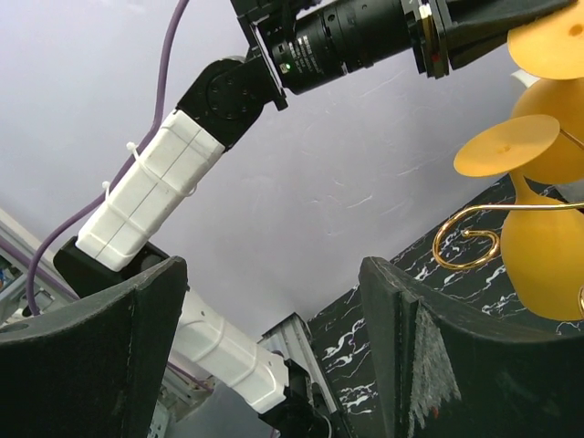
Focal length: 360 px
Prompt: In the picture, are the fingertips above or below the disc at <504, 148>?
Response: In the picture, the fingertips are below the disc at <504, 148>.

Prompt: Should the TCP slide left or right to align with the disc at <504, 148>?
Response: Hmm, right.

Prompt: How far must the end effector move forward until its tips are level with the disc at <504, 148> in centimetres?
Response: 13.3 cm ahead.

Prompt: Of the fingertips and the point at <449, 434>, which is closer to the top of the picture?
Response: The fingertips are nearer the top of the picture than the point at <449, 434>.

